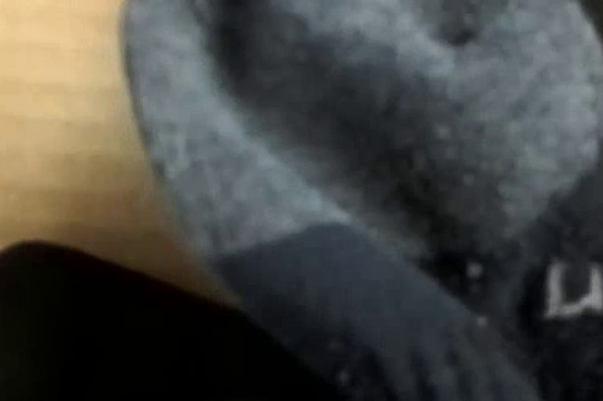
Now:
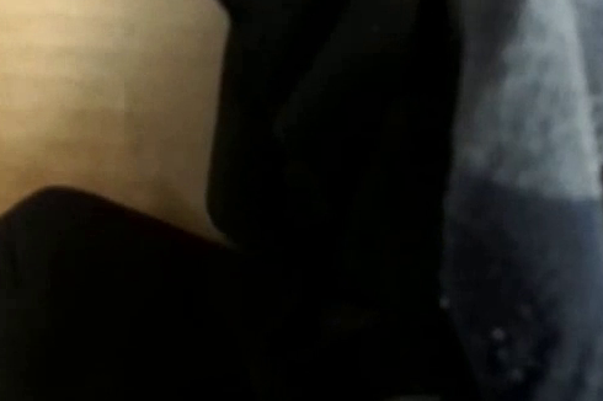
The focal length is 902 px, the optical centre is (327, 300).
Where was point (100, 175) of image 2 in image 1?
[84, 227]
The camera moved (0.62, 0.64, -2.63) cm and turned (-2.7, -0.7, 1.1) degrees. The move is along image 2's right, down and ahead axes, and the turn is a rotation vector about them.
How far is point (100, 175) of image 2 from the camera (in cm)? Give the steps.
Match in image 1: (84, 227)
Lens distortion: small
Corrected for the turn = (84, 227) rotated by (2.7, 0.7, -1.1) degrees = (93, 189)
Shift in y = 189 − 175 = 14 px
Pixels from centre = 189 − 300 = -111 px
Depth = (focal length × move down − pixels from centre × move ahead) / shift = (902 × 0.64 − (-111) × (-2.63)) / 14 = (577.28 − 291.93) / 14 = 285.35 / 14 = 20.4 cm
